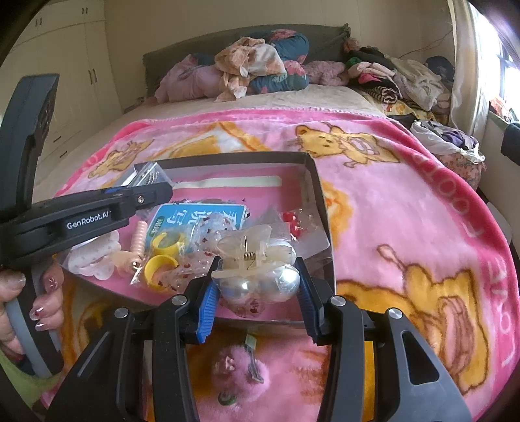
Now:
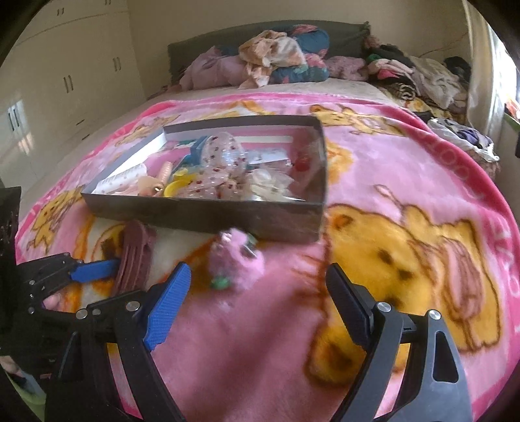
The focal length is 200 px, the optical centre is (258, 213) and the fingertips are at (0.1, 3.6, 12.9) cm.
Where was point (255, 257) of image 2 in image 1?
[261, 382]
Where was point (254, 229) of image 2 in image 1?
[253, 333]
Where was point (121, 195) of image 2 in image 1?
[97, 280]
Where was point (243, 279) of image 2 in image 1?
[252, 398]
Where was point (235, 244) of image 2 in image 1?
[239, 373]
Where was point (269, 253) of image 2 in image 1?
[271, 352]
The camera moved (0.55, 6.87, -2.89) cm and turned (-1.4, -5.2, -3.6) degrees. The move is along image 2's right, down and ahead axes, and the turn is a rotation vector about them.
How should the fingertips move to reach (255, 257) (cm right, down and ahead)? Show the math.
In image 1: (261, 382)
Lens distortion: too large to triangulate
Depth by eye ≈ 11.5 cm
Right of the camera = (x − centre x) × depth / focal length = (255 − 258) × 11.5 / 200 = -0.2 cm
Down from the camera = (y − centre y) × depth / focal length = (257 − 213) × 11.5 / 200 = 2.5 cm
Offset = (right, down, depth) − fingertips = (-0.2, 2.5, 11.5) − (0.1, 3.6, 12.9) = (-0.3, -1.1, -1.4) cm
Between the fingers? maybe
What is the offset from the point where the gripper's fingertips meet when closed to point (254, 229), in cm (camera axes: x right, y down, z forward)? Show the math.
In image 1: (253, 333)
Lens distortion: too large to triangulate
Depth by eye ≈ 15.3 cm
Right of the camera = (x − centre x) × depth / focal length = (254 − 258) × 15.3 / 200 = -0.3 cm
Down from the camera = (y − centre y) × depth / focal length = (229 − 213) × 15.3 / 200 = 1.2 cm
Offset = (right, down, depth) − fingertips = (-0.3, 1.2, 15.3) − (0.1, 3.6, 12.9) = (-0.4, -2.4, 2.4) cm
Between the fingers? no
